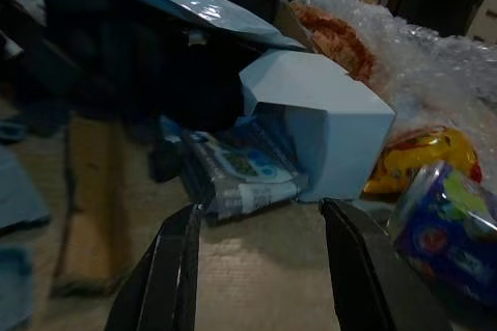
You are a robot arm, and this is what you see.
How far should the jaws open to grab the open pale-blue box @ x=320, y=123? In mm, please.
Roughly 65 millimeters.
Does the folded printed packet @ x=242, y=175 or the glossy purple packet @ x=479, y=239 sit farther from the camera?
The folded printed packet.
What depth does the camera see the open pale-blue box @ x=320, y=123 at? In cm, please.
Roughly 24.0 centimeters.
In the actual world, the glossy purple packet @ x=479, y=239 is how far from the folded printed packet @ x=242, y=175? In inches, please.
Roughly 5.0 inches.
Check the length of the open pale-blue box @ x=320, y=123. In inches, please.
Roughly 4.2 inches.
